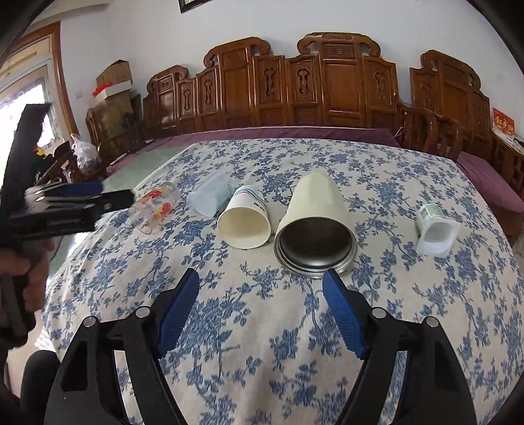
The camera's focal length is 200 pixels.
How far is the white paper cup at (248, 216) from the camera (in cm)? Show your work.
Actual size ≈ 6.7 cm
Edge pixels: (217, 223), (266, 212)
Apparent size = √((266 − 217)² + (223 − 212)²) = 50 px
Distance from the camera = focal length × actual size / apparent size = 200 × 6.7 / 50 = 26.8 cm
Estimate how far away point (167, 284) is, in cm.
25.2
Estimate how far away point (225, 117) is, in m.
1.30
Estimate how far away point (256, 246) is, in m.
0.28
